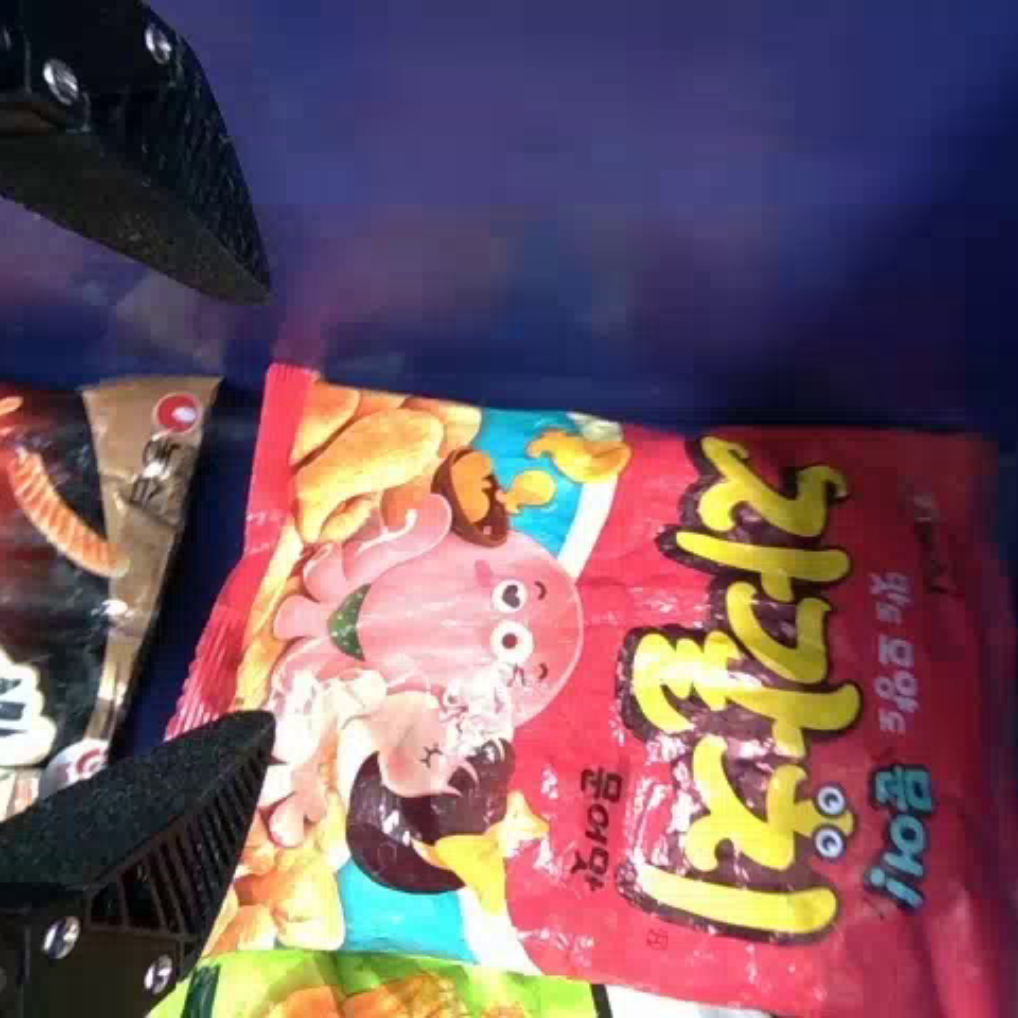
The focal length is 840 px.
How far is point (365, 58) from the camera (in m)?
0.164
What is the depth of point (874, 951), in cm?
19.0
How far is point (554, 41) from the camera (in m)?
0.157
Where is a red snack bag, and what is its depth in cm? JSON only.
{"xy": [645, 709], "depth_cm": 20.5}
